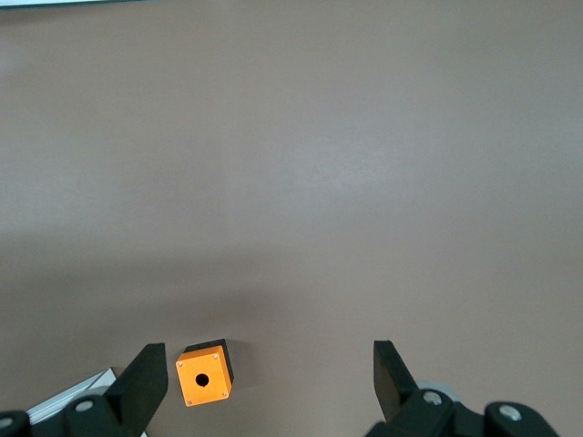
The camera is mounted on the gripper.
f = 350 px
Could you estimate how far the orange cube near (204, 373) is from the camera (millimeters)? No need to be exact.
569 millimeters.
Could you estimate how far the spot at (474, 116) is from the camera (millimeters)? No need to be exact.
613 millimeters.
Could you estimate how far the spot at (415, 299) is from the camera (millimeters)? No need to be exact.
631 millimeters.
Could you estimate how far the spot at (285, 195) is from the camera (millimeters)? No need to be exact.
616 millimeters.
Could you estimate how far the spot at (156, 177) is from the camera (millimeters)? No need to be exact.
611 millimeters.
